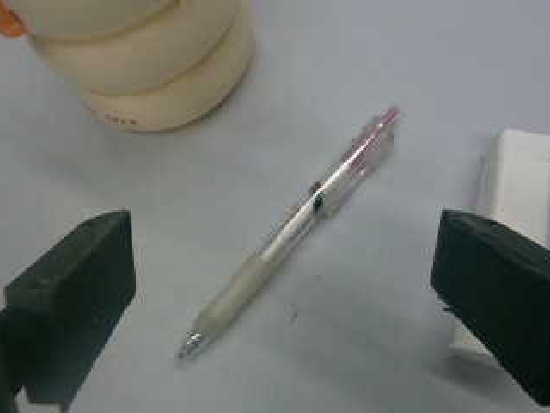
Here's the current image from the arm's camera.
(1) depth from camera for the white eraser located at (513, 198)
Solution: 5.6 in.
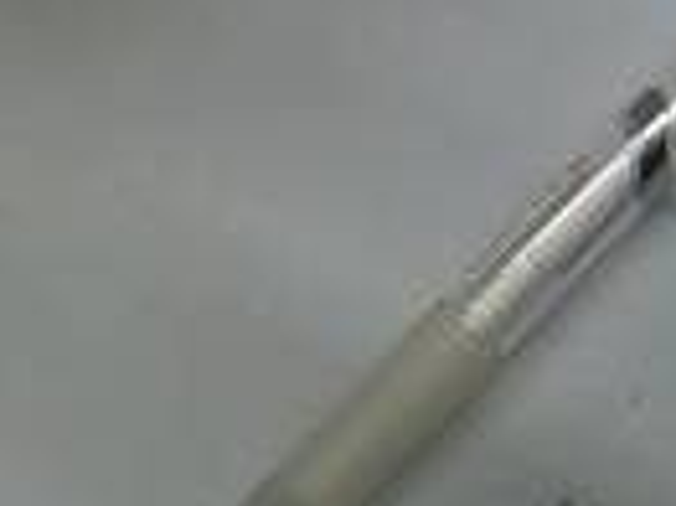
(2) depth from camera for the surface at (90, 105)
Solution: 7.1 in.
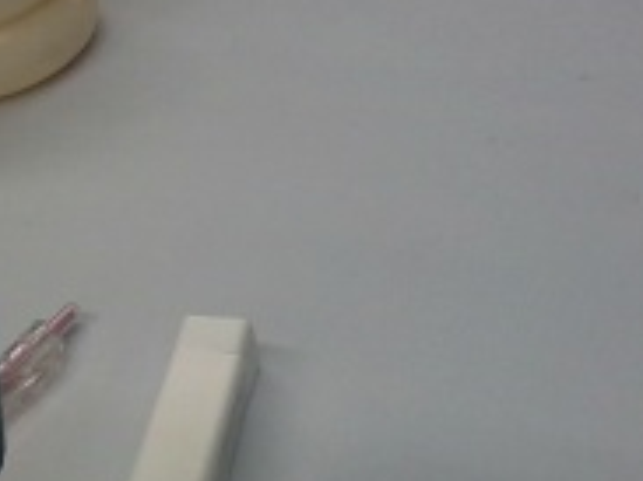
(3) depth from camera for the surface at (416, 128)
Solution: 11.3 in.
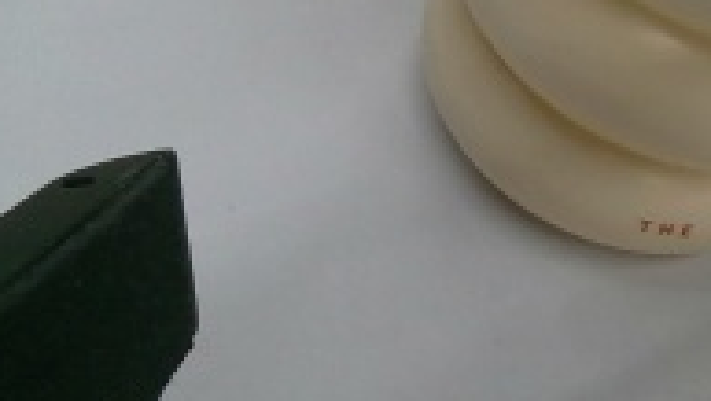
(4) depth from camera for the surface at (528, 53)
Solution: 5.6 in.
